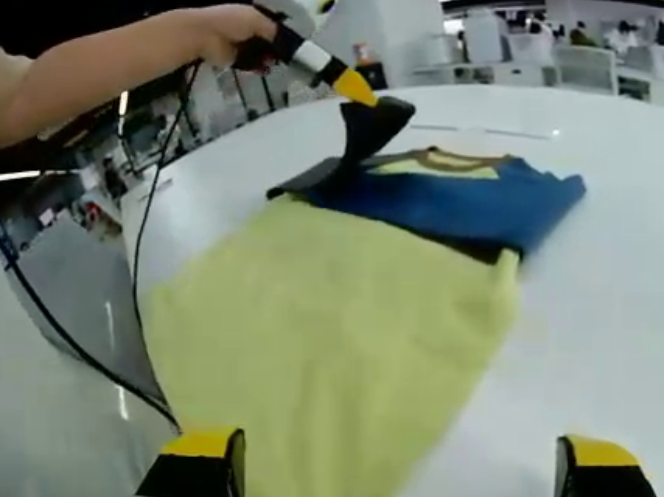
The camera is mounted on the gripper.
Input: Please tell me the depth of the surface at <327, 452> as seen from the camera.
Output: ~13.9 cm
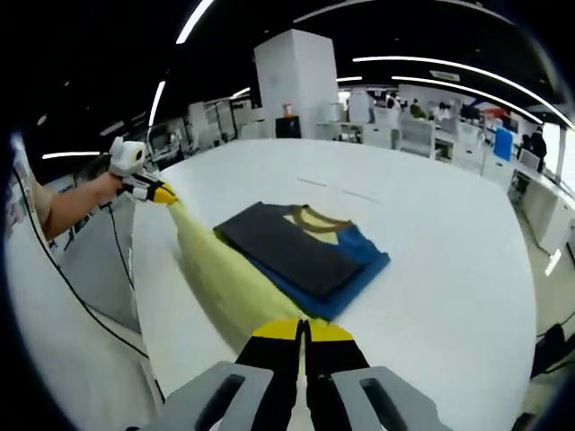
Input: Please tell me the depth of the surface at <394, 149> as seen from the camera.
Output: ~193.3 cm
